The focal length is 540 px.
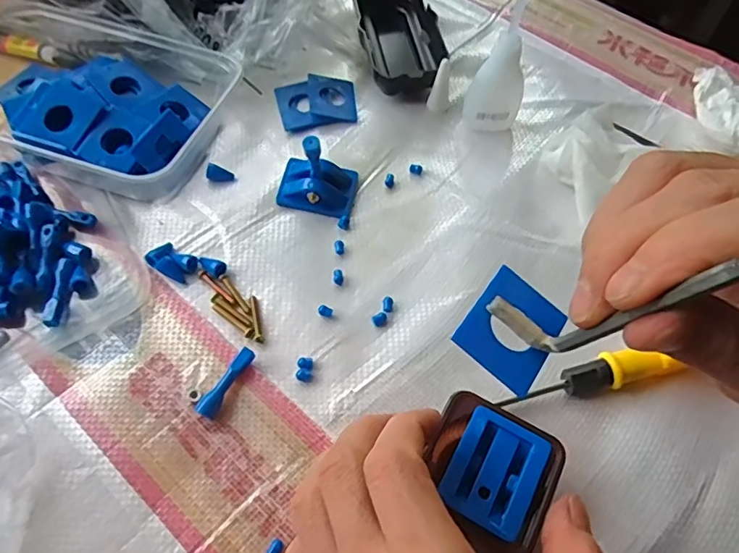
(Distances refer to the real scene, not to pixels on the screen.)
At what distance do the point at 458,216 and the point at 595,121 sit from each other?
0.100 meters

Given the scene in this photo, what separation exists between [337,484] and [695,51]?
1.363ft

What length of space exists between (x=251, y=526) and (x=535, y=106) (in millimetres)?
314

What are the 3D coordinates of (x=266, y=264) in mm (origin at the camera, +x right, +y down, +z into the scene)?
(-57, -7, 301)

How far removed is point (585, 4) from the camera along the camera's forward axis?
439mm

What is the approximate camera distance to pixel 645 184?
166mm

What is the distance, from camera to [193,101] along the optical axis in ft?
1.153

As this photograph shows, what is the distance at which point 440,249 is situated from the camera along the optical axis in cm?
31.2

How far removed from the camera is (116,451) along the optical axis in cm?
24.8

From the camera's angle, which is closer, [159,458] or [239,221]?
[159,458]

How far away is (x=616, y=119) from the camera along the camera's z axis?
0.371 metres

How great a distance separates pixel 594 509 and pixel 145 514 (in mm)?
197

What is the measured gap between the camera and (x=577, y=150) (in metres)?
0.317

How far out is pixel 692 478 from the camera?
0.249 meters

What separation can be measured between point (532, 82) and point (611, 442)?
0.837 feet

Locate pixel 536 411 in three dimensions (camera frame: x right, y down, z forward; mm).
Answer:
(80, 65, 261)

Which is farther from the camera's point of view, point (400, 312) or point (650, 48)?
point (650, 48)

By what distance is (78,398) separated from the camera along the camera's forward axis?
0.854ft

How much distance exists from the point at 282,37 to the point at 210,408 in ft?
0.761

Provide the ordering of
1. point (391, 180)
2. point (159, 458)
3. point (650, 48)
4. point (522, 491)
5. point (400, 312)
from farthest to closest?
point (650, 48) > point (391, 180) > point (400, 312) > point (159, 458) > point (522, 491)

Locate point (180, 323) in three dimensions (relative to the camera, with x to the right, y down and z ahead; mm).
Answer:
(-98, 24, 283)

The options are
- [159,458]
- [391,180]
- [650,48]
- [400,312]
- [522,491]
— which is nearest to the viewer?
[522,491]

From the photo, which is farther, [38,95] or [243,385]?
[38,95]
